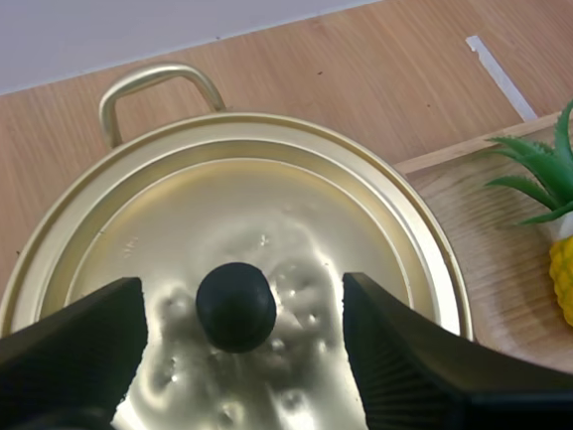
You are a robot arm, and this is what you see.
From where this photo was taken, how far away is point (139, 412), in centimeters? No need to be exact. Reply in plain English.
In this image, the depth of point (139, 412) is roughly 13 cm.
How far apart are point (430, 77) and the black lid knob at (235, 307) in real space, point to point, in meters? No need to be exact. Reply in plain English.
The 3D distance between point (430, 77) and the black lid knob at (235, 307) comes to 0.24 m.
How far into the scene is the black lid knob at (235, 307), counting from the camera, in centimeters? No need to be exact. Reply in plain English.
From the viewpoint of this photo, the black lid knob at (235, 307) is 12 cm away.
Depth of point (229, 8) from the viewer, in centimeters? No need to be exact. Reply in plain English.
The camera sees point (229, 8) at a depth of 27 cm.
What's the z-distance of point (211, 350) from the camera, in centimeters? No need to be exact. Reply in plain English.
Point (211, 350) has a depth from the camera of 14 cm.
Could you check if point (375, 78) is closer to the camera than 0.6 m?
yes
